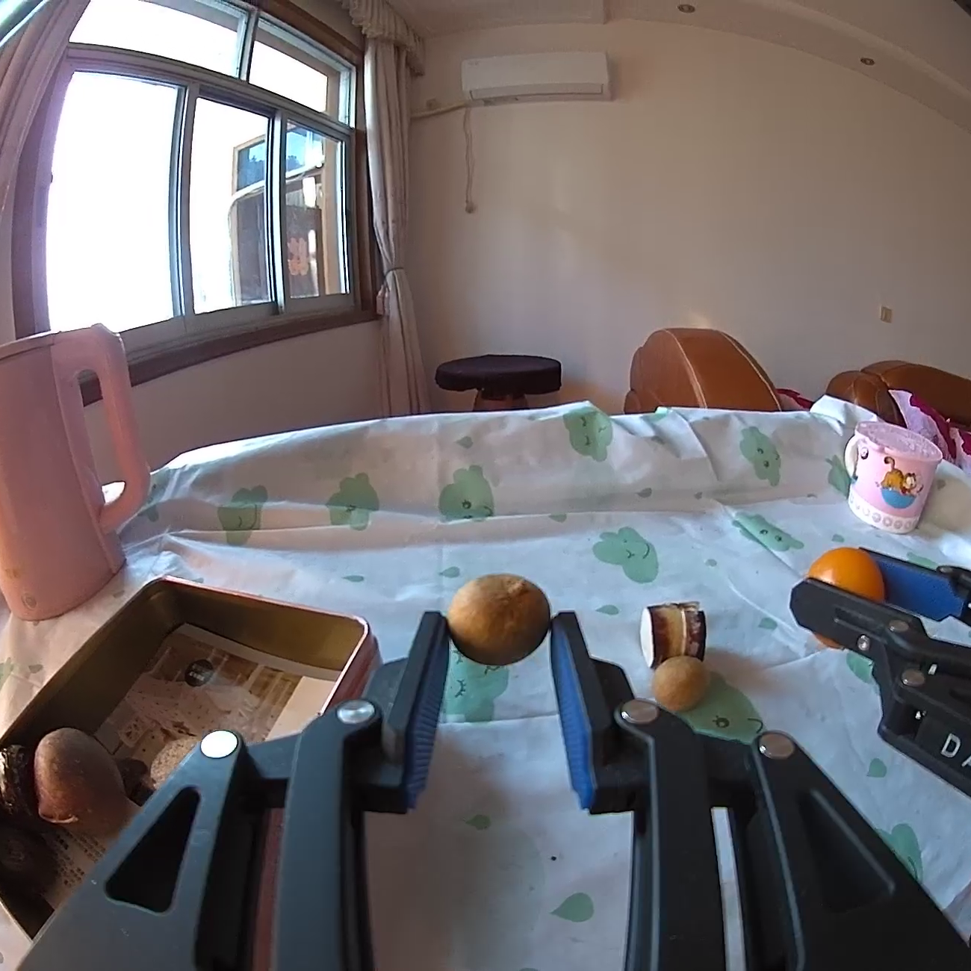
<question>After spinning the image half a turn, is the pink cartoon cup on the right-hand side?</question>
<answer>no</answer>
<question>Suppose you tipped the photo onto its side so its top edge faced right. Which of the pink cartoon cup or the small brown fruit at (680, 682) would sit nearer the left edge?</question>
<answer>the small brown fruit</answer>
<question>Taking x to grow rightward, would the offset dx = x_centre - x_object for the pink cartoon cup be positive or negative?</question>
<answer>negative</answer>
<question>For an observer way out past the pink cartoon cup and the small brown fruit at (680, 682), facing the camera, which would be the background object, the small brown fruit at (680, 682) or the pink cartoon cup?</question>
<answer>the small brown fruit</answer>
